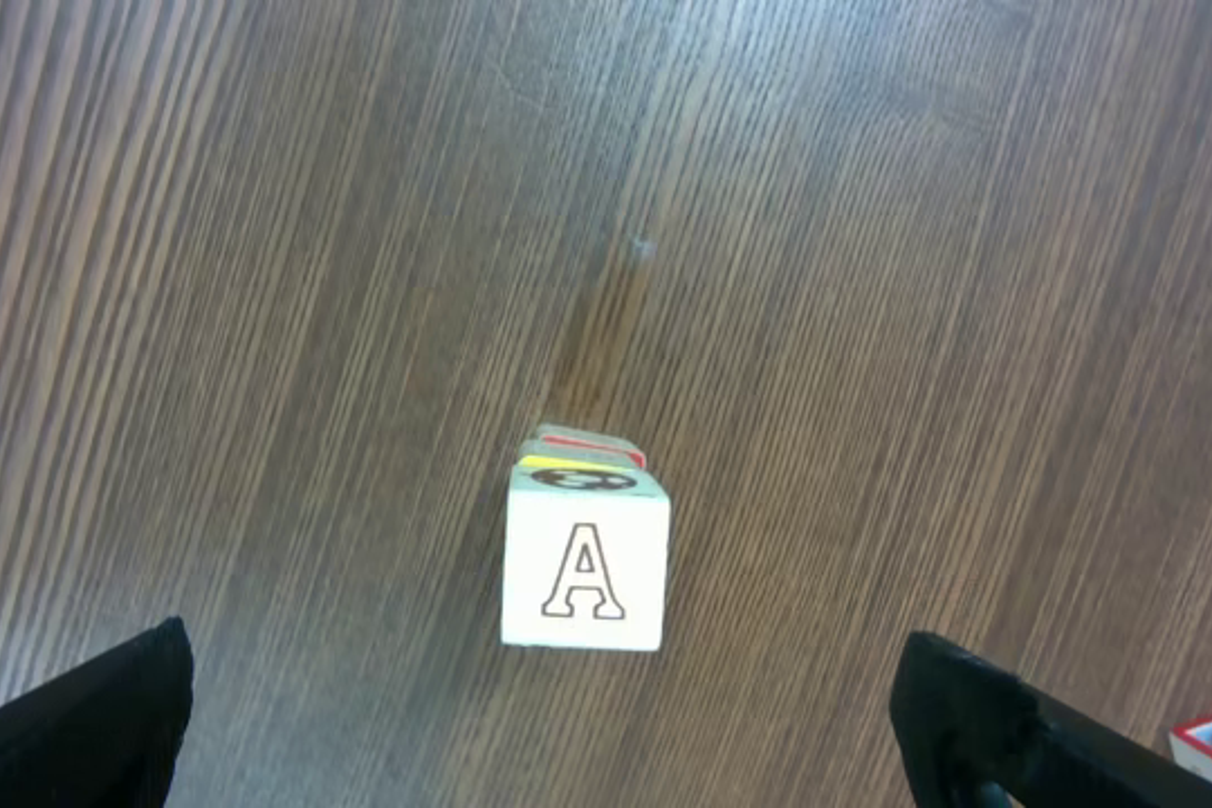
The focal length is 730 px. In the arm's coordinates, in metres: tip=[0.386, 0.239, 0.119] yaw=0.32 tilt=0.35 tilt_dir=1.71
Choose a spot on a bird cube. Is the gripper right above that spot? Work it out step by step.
Bird cube: pixel (586, 515)
Where the gripper would land: (529, 563)
Offset right in the image ~ 0.010 m
Offset up in the image ~ 0.009 m
Image right, in the arm's axes = (cos(yaw), sin(yaw)) = (cos(0.32), sin(0.32)) = (0.949, 0.315)
Image up, in the arm's axes = (-sin(yaw), cos(yaw)) = (-0.315, 0.949)
Move = offset right * image right + offset up * image up = 0.010 * (0.949, 0.315) + 0.009 * (-0.315, 0.949) = (0.007, 0.012) m
Goal = tip + move = (0.386, 0.239) + (0.007, 0.012) = (0.393, 0.251) m
Distance to move = sqrt(0.007**2 + 0.012**2) = 0.014 m
Lined up (within 0.02 m)? 0.014 < 0.02, so yes
